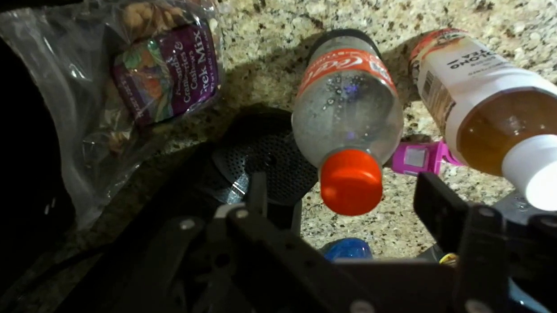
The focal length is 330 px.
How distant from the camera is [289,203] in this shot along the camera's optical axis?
40.7 centimetres

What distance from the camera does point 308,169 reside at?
14.96 inches

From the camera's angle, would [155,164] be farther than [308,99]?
Yes

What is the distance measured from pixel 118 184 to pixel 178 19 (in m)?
0.14

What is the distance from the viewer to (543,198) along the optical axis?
156 mm

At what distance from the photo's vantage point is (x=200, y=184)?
38.4 centimetres

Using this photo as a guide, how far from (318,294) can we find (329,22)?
11.79 inches

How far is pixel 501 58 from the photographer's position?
0.708 feet

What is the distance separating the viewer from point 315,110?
0.636 feet

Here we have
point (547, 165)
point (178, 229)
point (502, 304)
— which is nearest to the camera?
point (502, 304)

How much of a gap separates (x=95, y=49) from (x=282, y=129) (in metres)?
0.20

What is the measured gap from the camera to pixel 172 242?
102 mm

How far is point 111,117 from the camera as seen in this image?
244 mm

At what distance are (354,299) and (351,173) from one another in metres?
0.09

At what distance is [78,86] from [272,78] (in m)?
0.20

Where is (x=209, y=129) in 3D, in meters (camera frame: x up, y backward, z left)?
(0.033, -0.406, 0.084)

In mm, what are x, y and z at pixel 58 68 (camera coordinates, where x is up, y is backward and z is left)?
(49, -184, 122)

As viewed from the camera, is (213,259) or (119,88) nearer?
(213,259)

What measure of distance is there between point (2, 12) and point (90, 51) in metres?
0.05

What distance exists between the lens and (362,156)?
0.17 m

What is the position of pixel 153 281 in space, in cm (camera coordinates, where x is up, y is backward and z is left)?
(-3.3, -8.6, 3.3)

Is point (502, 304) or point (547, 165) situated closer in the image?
point (502, 304)

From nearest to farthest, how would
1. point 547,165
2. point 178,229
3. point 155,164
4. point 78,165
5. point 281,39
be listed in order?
point 178,229, point 547,165, point 78,165, point 281,39, point 155,164
